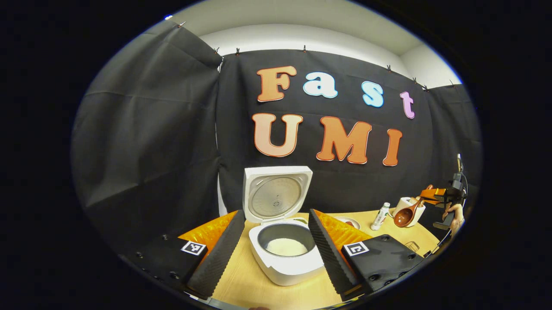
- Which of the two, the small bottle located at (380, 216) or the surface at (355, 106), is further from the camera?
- The surface at (355, 106)
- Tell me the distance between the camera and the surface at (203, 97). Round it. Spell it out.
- Seventy-two centimetres
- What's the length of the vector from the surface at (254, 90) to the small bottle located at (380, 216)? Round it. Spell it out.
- One hundred eighteen centimetres
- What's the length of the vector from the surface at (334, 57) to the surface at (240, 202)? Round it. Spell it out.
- One hundred fifty centimetres
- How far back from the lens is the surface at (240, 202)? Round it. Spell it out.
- Ninety-nine centimetres
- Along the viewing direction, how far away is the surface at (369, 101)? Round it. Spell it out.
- Seventy-five centimetres
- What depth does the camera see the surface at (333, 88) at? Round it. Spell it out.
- Seventy-eight centimetres
